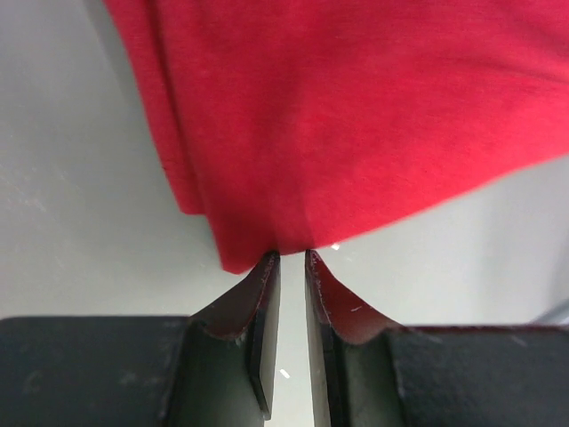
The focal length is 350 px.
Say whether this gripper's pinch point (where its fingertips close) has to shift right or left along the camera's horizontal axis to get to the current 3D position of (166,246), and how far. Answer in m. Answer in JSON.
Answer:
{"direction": "left", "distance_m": 0.048}

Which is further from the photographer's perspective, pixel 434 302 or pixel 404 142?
pixel 434 302

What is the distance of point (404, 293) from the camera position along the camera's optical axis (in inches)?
8.40

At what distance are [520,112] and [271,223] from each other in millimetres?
134

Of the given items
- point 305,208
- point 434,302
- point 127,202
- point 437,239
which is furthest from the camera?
point 434,302

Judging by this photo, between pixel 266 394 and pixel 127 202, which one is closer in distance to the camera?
pixel 266 394

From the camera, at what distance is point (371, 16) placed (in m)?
0.126

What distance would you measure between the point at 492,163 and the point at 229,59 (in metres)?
0.143

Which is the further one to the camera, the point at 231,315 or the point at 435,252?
the point at 435,252

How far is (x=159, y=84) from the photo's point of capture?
0.111m

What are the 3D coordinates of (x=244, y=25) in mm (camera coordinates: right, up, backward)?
(-13, 61, -113)

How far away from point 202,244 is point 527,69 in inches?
6.61

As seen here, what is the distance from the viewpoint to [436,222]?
0.630 feet

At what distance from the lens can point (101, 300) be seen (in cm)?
13.8

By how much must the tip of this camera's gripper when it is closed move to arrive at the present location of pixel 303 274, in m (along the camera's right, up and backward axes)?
(0.008, -0.011, -0.024)

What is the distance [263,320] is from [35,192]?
3.45 inches

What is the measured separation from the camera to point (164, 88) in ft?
0.369

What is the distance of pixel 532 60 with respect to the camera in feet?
0.518

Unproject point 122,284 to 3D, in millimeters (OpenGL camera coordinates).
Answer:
(-66, -29, -138)

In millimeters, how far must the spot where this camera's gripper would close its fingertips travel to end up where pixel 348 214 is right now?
36

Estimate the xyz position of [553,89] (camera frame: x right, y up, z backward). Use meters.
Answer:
(0.130, 0.060, -0.166)

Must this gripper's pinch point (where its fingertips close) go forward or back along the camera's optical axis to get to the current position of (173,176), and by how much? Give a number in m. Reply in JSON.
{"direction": "back", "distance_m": 0.024}

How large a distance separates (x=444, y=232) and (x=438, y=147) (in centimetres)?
6.1

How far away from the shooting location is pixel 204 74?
11.5cm

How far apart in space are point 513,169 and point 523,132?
2.3 centimetres

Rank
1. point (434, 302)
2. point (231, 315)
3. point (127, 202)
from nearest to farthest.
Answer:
point (231, 315)
point (127, 202)
point (434, 302)

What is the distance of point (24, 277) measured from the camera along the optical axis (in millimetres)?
123
